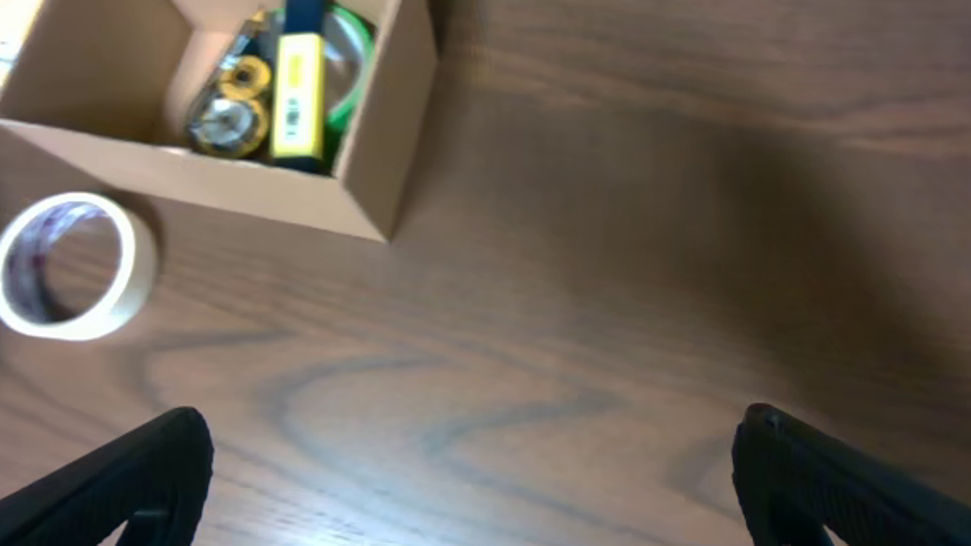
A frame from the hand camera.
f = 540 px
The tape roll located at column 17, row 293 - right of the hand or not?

No

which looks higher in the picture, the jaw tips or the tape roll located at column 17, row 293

The tape roll located at column 17, row 293

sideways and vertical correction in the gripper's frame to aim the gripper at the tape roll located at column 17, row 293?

Left 28 cm, down 9 cm

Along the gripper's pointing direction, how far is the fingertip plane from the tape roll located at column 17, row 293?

22 cm

